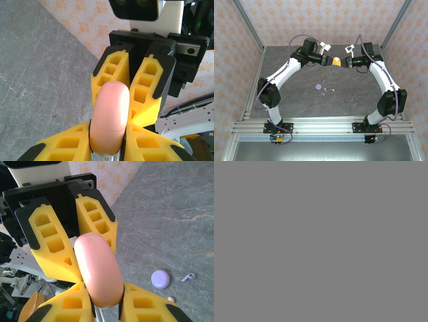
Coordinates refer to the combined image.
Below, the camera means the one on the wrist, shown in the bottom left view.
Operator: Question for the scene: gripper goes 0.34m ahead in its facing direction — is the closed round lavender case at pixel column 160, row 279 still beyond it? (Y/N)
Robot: N
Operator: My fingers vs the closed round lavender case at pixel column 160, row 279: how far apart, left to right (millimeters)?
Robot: I'd say 135mm to the right.
